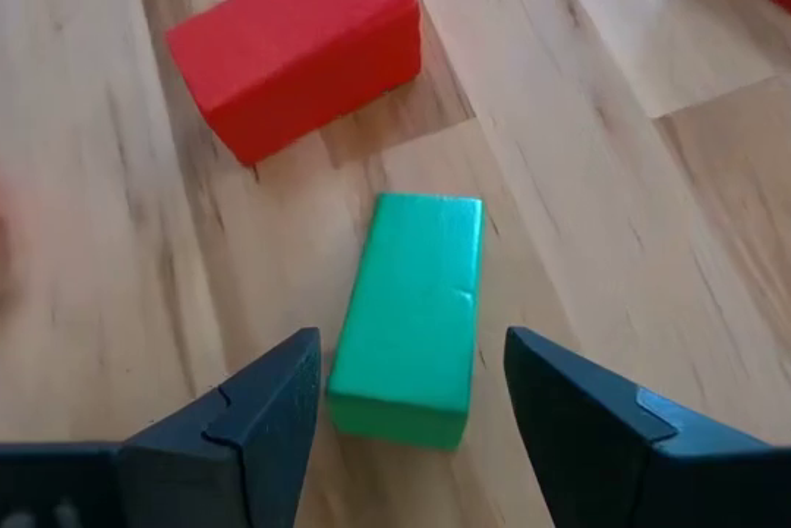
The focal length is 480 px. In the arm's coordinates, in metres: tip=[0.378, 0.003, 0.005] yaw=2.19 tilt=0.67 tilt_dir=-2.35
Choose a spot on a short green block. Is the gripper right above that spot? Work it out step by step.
Short green block: at (409, 316)
Where the gripper would land: (419, 346)
Offset right in the picture ≈ -0.002 m
Offset up in the picture ≈ 0.008 m
Picture right, in the arm's axes = (cos(yaw), sin(yaw)) = (cos(2.19), sin(2.19)) = (-0.580, 0.814)
Picture up, in the arm's axes = (-sin(yaw), cos(yaw)) = (-0.814, -0.580)
Move = offset right × picture right + offset up × picture up = -0.002 × (-0.580, 0.814) + 0.008 × (-0.814, -0.580) = (-0.005, -0.006) m
Goal = tip + move = (0.378, 0.003) + (-0.005, -0.006) = (0.373, -0.003) m
Distance to move = √((-0.005)² + (-0.006)²) = 0.008 m
Lined up (within 0.02 m)? 0.008 < 0.02, so yes
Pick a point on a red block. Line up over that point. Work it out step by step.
Red block: at (299, 66)
Where the gripper would land: (419, 346)
Offset right in the picture ≈ -0.026 m
Offset up in the picture ≈ 0.068 m
Picture right, in the arm's axes = (cos(yaw), sin(yaw)) = (cos(2.19), sin(2.19)) = (-0.580, 0.814)
Picture up, in the arm's axes = (-sin(yaw), cos(yaw)) = (-0.814, -0.580)
Move = offset right × picture right + offset up × picture up = -0.026 × (-0.580, 0.814) + 0.068 × (-0.814, -0.580) = (-0.040, -0.061) m
Goal = tip + move = (0.378, 0.003) + (-0.040, -0.061) = (0.338, -0.058) m
Distance to move = √((-0.040)² + (-0.061)²) = 0.073 m
Already lined up (within 0.02 m)? 0.073 ≥ 0.02, so no
